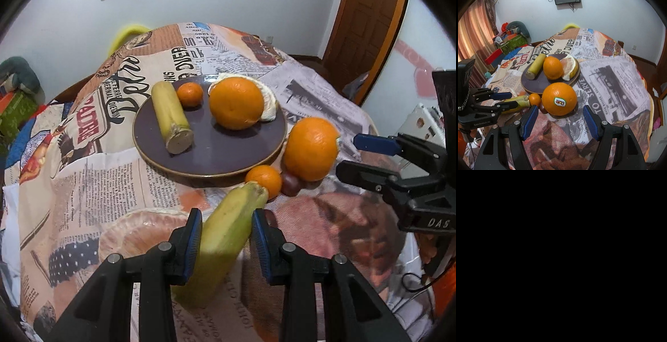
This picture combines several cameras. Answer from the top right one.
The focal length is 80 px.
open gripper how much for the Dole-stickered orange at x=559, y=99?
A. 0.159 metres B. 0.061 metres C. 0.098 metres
B
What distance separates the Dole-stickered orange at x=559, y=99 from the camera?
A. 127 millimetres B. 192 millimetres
A
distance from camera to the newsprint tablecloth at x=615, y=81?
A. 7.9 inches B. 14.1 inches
A
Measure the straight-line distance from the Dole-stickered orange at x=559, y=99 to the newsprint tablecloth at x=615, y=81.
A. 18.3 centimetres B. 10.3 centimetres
A
